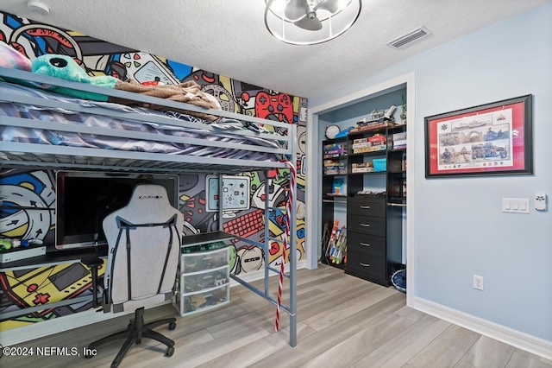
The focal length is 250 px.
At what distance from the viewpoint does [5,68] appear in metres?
1.03

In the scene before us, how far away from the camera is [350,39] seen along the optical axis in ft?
7.18

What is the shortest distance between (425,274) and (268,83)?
275 cm

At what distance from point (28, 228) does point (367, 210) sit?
3281mm

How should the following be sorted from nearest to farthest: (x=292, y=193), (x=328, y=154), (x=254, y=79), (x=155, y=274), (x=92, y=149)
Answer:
(x=92, y=149) < (x=155, y=274) < (x=292, y=193) < (x=254, y=79) < (x=328, y=154)

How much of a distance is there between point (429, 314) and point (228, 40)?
10.1ft

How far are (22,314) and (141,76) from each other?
2167mm

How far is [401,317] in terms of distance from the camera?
226cm

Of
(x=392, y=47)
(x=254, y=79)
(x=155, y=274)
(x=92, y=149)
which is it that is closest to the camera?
(x=92, y=149)

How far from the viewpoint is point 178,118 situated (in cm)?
148

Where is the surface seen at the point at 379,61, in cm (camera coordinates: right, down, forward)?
(107, -127, 261)

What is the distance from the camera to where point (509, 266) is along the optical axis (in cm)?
192

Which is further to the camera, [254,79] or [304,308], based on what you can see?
[254,79]

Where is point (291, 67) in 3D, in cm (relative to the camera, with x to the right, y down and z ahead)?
(18, -128, 276)

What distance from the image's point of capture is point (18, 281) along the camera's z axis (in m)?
1.90

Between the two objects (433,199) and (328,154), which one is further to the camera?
(328,154)

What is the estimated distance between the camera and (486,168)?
204cm

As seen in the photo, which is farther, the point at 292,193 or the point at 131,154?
the point at 292,193

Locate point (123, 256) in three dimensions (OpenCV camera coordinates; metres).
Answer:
(-0.91, 0.43, 1.50)

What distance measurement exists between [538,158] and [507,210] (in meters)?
0.42

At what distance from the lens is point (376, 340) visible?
1903 millimetres

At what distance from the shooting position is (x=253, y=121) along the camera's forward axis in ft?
5.83

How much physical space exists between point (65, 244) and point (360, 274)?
3050 mm
